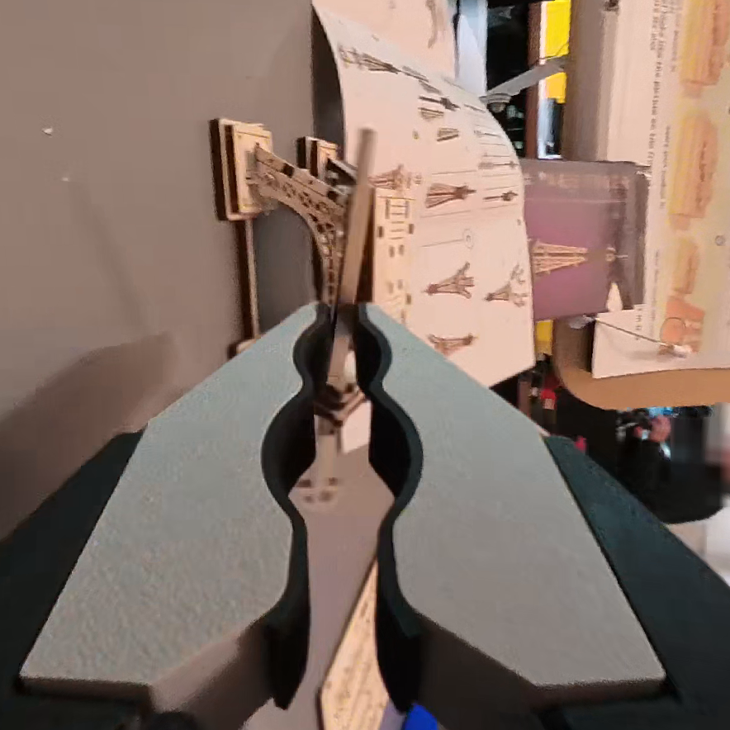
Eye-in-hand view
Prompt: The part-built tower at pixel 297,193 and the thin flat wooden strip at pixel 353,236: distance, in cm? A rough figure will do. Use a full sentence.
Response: Going straight from the part-built tower at pixel 297,193 to the thin flat wooden strip at pixel 353,236 covers 4 cm.

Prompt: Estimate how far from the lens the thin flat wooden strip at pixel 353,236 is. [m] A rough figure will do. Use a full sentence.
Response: The thin flat wooden strip at pixel 353,236 appears at a camera distance of 0.15 m.

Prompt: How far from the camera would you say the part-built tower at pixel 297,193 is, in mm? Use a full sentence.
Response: The z-distance from the camera to the part-built tower at pixel 297,193 is 180 mm.

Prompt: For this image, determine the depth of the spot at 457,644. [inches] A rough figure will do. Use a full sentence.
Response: The camera is separated from the spot at 457,644 by 3 in.

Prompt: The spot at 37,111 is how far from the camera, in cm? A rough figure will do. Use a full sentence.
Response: From the lens, the spot at 37,111 is about 11 cm away.

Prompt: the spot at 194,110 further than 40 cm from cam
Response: no

